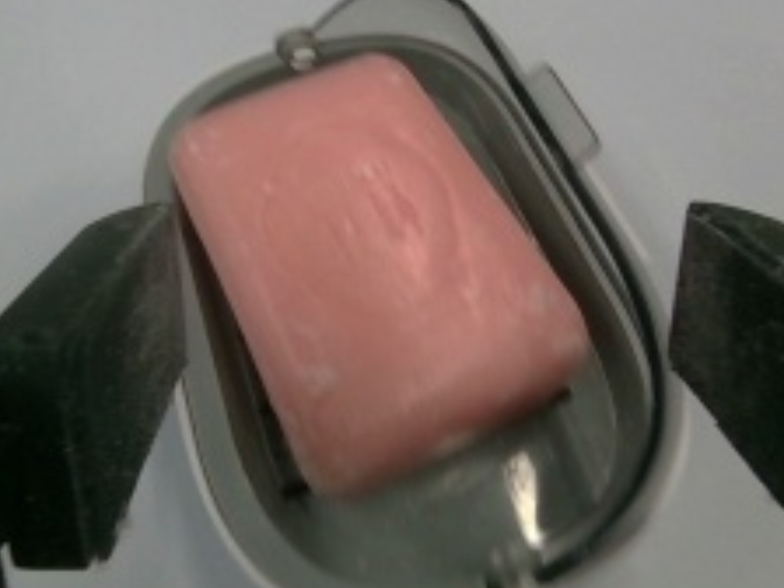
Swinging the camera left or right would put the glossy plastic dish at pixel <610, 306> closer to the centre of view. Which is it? Right
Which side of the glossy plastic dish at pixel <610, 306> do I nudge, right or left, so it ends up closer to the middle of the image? Right
